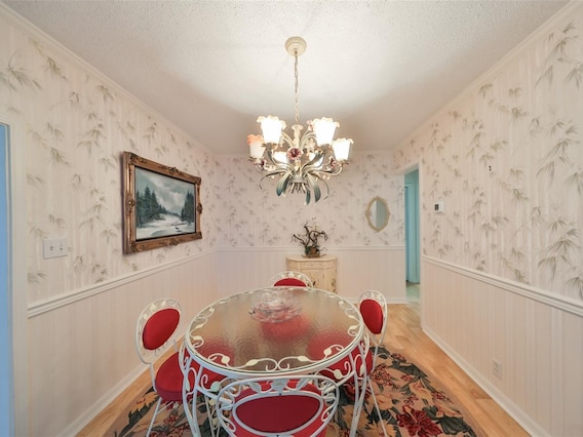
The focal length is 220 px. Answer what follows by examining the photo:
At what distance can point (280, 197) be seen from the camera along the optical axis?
3685 mm

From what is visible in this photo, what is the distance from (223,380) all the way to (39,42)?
217cm

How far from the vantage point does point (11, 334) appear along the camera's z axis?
4.11ft

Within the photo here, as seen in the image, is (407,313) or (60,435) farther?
(407,313)

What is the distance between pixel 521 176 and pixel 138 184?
3.00m

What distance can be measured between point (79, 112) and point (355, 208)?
10.8 ft

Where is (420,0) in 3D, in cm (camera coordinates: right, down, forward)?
(65, -109, 107)

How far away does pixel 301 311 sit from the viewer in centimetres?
160

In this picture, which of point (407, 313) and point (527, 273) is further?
point (407, 313)

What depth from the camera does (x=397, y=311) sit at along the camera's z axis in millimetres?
3251

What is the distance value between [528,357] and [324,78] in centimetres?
237

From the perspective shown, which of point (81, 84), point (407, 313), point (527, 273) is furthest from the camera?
point (407, 313)

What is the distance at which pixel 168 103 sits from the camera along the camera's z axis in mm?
2145

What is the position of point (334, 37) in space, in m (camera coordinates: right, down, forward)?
(0.26, -1.08, 1.31)

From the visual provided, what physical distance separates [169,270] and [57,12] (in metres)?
2.13

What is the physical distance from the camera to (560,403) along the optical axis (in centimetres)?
115

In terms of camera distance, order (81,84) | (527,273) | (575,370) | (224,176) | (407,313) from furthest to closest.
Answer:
(224,176)
(407,313)
(81,84)
(527,273)
(575,370)

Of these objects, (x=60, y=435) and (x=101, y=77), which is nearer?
(x=60, y=435)

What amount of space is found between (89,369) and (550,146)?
3.32 m

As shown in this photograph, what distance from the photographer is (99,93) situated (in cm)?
177

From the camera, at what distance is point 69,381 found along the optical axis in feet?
5.07

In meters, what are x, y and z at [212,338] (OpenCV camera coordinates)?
(-0.44, 0.68, 1.30)

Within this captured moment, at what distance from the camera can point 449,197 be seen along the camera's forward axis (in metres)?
2.15
